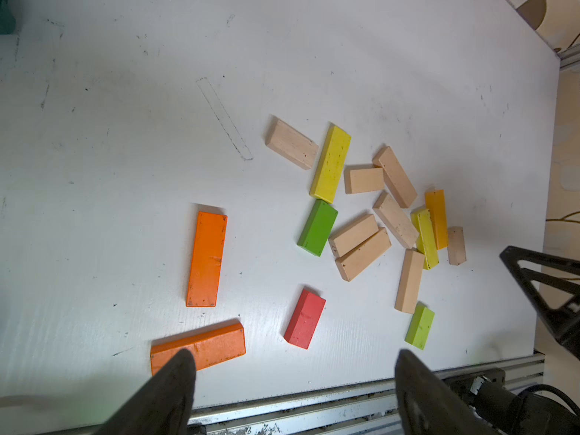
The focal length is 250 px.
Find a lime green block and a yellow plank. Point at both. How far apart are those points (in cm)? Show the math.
Lime green block: at (417, 336), depth ≈ 38.7 cm
Yellow plank: at (330, 168), depth ≈ 31.1 cm
Gap across the image ≈ 27.3 cm
Depth gap = 38.7 - 31.1 = 7.6 cm
Distance = √(gap across the image² + depth gap²) = √(27.3² + 7.6²) = 28.3 cm
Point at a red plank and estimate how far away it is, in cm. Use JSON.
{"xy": [310, 305], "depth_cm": 30.1}
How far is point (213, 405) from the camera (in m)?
0.265
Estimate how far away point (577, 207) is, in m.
0.604
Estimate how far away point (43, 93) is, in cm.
20.1
